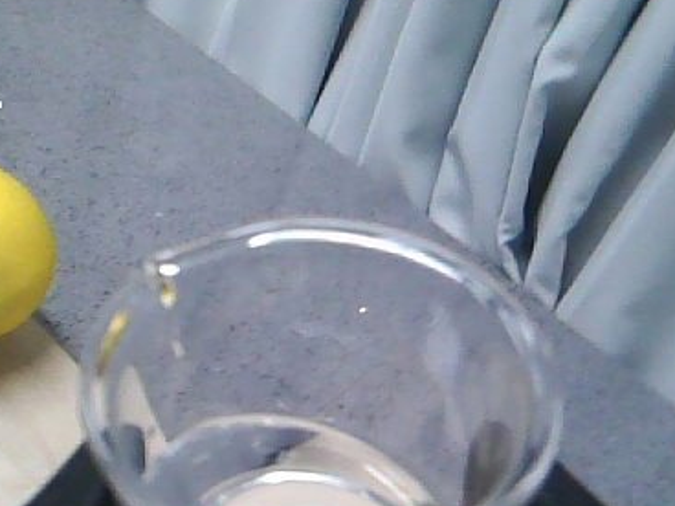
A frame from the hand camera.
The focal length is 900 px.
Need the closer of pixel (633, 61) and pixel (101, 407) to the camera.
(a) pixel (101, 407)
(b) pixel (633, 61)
a
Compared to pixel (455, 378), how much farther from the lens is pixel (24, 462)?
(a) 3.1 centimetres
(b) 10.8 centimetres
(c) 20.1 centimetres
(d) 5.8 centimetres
c
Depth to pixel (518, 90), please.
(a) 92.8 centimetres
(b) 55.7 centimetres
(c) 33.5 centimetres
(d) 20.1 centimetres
b
